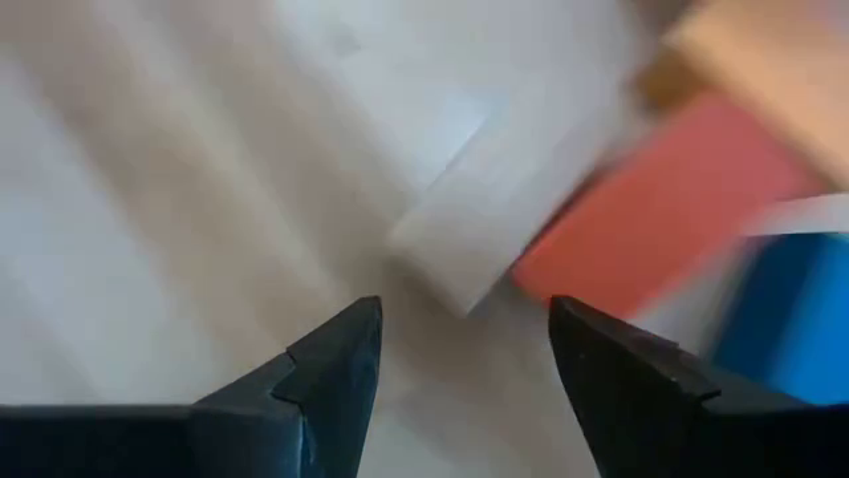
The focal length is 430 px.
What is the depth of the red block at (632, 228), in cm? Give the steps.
True size: about 7.2 cm
Edge pixels: (531, 294), (773, 137)
Apparent size = sqrt((773 - 531)^2 + (294 - 137)^2) = 288 px
Depth = focal length * true size / apparent size = 430 * 7.2 / 288 = 10.8 cm
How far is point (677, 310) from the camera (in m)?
0.14
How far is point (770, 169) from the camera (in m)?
0.11
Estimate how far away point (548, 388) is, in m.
0.14
